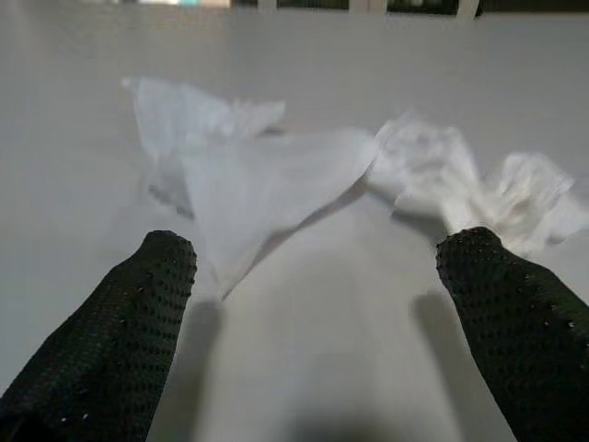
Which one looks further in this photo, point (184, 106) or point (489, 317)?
point (184, 106)

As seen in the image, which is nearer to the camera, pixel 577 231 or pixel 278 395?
pixel 278 395

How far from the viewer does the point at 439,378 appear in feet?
0.324

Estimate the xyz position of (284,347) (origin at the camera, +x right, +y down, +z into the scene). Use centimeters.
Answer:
(-0.2, 3.7, 10.6)

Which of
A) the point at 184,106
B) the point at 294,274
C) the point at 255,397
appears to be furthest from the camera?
the point at 184,106

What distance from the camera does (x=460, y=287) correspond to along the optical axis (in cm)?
9.3

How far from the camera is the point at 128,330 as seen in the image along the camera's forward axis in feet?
0.214

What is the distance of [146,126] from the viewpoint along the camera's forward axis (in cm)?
19.0

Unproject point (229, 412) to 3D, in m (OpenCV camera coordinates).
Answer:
(-0.016, 0.049, 0.093)

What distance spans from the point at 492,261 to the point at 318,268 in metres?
0.060

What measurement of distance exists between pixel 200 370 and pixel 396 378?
53 mm

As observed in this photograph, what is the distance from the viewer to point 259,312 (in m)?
0.115

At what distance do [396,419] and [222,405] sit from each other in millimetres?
44

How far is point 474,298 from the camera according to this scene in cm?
8.7

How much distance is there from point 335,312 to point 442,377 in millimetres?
34

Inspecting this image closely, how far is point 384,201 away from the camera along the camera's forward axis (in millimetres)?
157

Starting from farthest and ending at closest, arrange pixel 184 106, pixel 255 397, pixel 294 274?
pixel 184 106 → pixel 294 274 → pixel 255 397

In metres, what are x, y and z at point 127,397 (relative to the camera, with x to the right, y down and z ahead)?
(-0.029, 0.032, 0.066)

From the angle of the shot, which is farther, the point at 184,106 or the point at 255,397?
the point at 184,106

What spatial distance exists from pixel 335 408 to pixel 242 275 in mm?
50

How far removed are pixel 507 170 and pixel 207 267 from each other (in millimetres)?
122

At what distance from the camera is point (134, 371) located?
6.8 cm

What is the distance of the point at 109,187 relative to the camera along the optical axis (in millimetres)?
165
